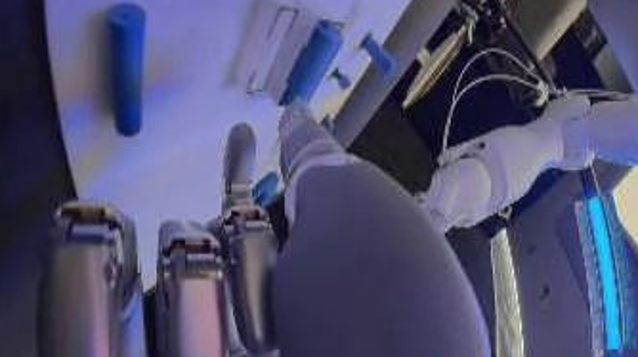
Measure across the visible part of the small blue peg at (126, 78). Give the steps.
Physical size ≈ 4.9 cm
Endpoints: (126, 4), (126, 136)
Apparent size = 136 - 4 = 132 px
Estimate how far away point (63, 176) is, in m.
0.109
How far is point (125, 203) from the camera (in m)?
0.161
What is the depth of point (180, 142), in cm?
16.8
